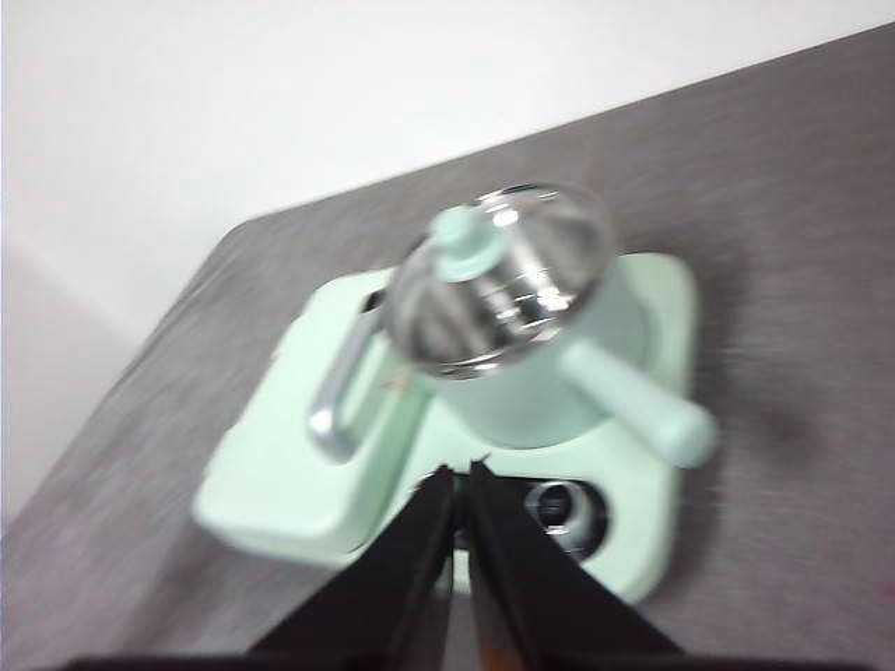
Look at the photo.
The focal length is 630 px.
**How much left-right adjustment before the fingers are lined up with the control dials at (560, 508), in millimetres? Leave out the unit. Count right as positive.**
54

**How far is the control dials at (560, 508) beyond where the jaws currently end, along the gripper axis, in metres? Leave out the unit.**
0.179

